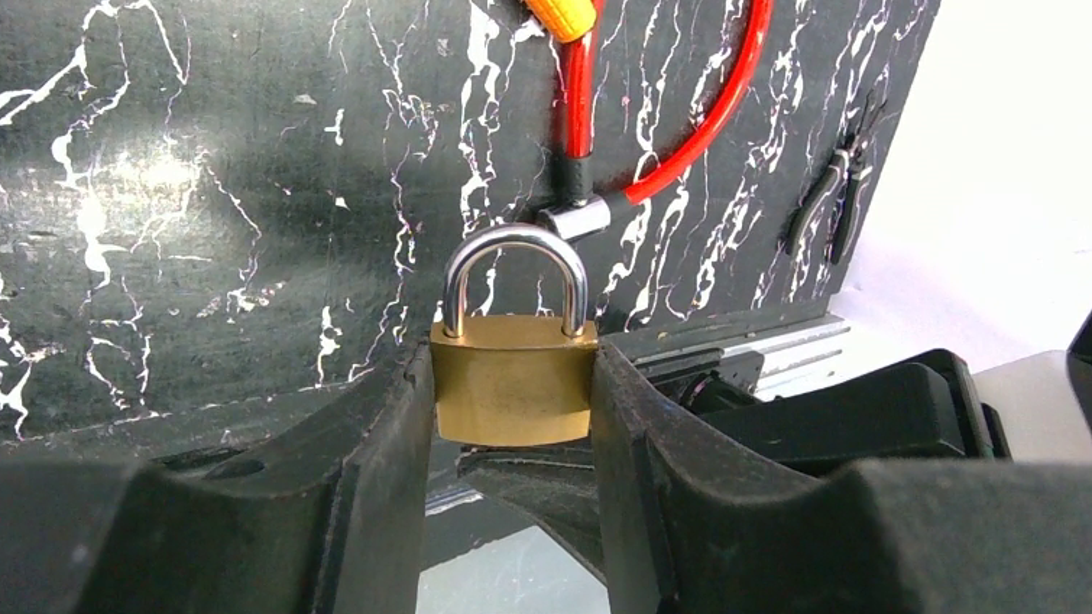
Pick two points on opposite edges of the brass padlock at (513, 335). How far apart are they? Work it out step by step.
Physical size ≈ 3.6 cm
Edges: (431, 335), (596, 335)
Size in pixels = 596 − 431 = 165 px
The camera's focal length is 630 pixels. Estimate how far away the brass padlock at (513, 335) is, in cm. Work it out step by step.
Distance from the camera = focal length × physical size / size in pixels = 630 × 3.6 / 165 = 13.7 cm
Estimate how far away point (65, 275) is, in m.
0.231
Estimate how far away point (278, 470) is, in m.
0.073
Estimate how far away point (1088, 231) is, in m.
0.554
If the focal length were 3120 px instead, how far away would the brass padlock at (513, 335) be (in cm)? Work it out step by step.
Distance from the camera = focal length × physical size / size in pixels = 3120 × 3.6 / 165 = 68.1 cm
